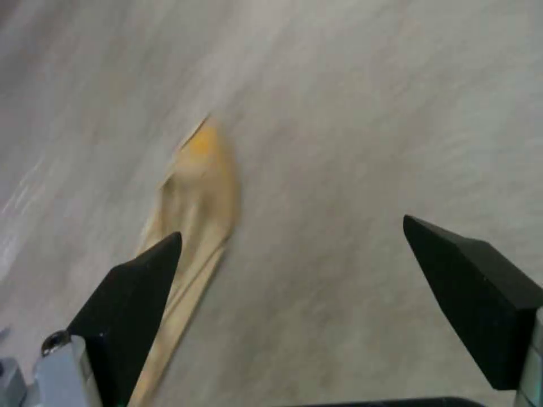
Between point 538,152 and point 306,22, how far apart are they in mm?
217

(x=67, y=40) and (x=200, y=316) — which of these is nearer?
(x=200, y=316)

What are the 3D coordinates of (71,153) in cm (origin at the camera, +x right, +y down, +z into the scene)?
(-19.6, -3.5, 27.0)

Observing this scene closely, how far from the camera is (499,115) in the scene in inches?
9.30

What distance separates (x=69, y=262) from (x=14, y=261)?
0.05 m

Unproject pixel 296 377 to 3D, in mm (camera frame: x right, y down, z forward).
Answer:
(19, 102, 213)

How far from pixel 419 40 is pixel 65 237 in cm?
35.6

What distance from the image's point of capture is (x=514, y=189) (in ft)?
0.73

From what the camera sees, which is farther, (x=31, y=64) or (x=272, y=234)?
(x=31, y=64)

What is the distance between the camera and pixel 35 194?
0.868 ft

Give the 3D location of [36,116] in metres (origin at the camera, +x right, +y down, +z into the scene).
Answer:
(-0.241, -0.064, 0.282)

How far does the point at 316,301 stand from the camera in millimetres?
222

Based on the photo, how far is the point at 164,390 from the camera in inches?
8.60

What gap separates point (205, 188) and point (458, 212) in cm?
20.6

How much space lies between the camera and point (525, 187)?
0.22m

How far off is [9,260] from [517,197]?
44.2cm

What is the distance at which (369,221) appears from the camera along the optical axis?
0.756 feet

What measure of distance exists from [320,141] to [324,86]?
1.65 inches

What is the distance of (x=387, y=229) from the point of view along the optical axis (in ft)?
0.75

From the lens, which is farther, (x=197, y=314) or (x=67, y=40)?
(x=67, y=40)

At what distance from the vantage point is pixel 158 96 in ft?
0.90
